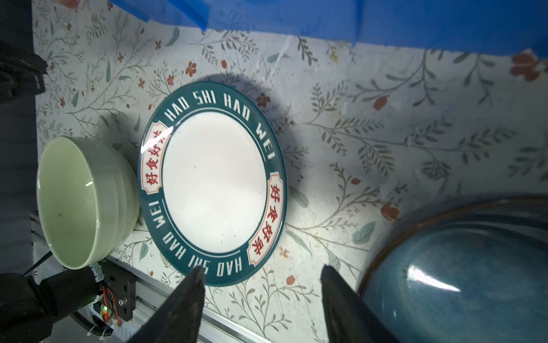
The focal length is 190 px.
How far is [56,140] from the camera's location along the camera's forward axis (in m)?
0.237

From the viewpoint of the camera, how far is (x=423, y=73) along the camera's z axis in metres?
0.138

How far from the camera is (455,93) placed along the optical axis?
0.430 ft

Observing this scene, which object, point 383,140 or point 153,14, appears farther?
point 153,14

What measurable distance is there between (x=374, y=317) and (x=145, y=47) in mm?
342

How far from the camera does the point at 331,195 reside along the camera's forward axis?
169 mm

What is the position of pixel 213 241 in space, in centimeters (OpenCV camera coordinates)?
(-5.7, 7.8, 21.7)

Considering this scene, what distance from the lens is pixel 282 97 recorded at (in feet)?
0.599

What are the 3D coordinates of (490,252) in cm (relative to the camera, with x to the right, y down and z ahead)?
(14.5, 5.1, 12.3)

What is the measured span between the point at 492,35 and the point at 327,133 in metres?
0.102

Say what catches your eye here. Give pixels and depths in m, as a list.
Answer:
- lettered plate (213,181): 0.213 m
- bright blue plastic bin (326,18): 0.132 m

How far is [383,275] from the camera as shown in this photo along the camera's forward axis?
14.6 centimetres

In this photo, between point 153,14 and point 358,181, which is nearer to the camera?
point 358,181

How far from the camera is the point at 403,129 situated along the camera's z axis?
0.145m

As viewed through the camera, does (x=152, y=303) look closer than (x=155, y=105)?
No

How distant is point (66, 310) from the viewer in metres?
0.283

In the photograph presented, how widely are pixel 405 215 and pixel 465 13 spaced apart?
0.118 meters

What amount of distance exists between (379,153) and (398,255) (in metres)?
0.073
